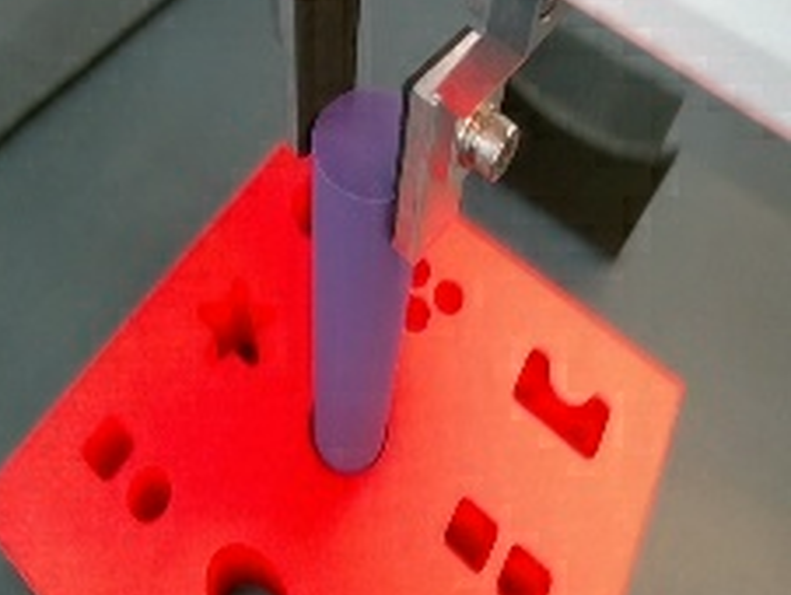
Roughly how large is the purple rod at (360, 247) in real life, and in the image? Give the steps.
Real span ≈ 12.3 cm
Opposite edges: (360, 92), (360, 467)
Apparent span = 467 - 92 = 375 px
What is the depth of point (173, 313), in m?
0.265
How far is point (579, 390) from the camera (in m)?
0.257
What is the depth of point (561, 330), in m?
0.270
